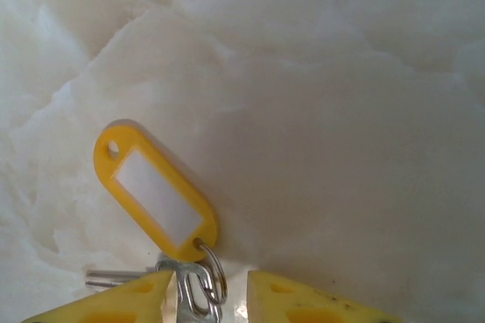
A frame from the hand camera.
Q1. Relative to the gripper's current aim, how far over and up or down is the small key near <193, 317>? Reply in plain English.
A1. 0.6 centimetres left and 2.2 centimetres down, then it's aligned.

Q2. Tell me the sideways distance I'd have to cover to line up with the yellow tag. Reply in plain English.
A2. About 1.2 centimetres left, I think.

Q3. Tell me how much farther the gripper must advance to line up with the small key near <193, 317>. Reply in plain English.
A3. The small key near <193, 317>: 0.8 centimetres.

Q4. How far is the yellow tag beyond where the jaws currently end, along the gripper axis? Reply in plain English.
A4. 1.9 centimetres more.

